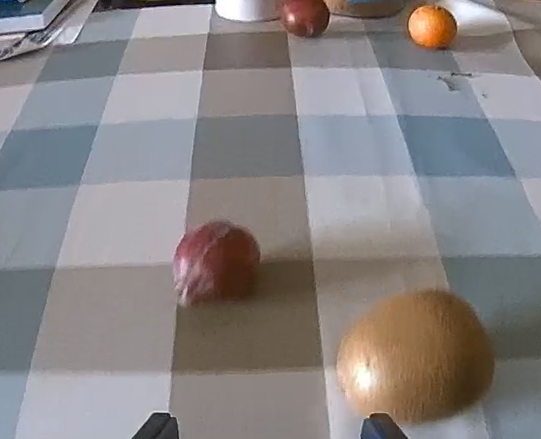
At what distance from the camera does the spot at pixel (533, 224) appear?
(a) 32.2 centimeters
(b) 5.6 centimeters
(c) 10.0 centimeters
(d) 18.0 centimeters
(a) 32.2 centimeters
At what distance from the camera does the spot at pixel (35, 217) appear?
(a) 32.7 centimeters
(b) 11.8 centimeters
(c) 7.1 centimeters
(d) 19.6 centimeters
(a) 32.7 centimeters
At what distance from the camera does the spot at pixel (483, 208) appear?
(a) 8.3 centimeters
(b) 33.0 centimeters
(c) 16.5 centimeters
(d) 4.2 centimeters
(b) 33.0 centimeters
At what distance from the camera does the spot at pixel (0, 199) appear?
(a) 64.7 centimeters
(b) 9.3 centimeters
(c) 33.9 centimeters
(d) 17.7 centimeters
(c) 33.9 centimeters
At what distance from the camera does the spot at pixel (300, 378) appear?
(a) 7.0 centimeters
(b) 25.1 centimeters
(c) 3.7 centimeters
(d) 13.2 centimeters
(b) 25.1 centimeters
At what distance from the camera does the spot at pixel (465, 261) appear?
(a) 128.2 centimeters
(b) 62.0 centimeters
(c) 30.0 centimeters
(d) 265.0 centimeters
(c) 30.0 centimeters
